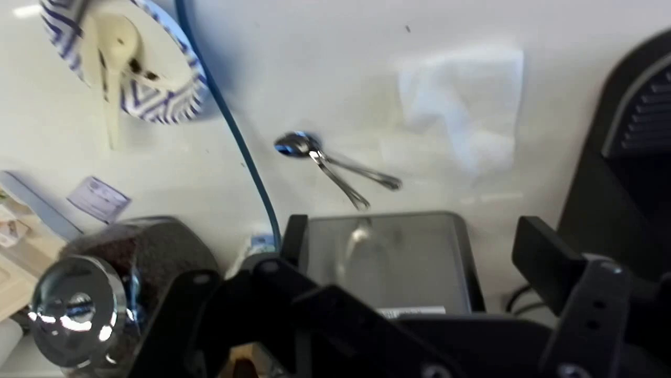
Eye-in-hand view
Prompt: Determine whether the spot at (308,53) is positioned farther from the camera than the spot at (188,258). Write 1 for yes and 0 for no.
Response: 0

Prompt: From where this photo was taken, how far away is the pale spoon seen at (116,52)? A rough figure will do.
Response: 370mm

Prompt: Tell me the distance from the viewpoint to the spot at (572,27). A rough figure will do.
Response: 347mm

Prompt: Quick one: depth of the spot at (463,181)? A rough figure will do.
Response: 483mm

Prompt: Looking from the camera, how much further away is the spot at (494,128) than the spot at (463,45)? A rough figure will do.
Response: 57mm

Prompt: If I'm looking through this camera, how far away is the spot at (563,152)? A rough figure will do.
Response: 445mm

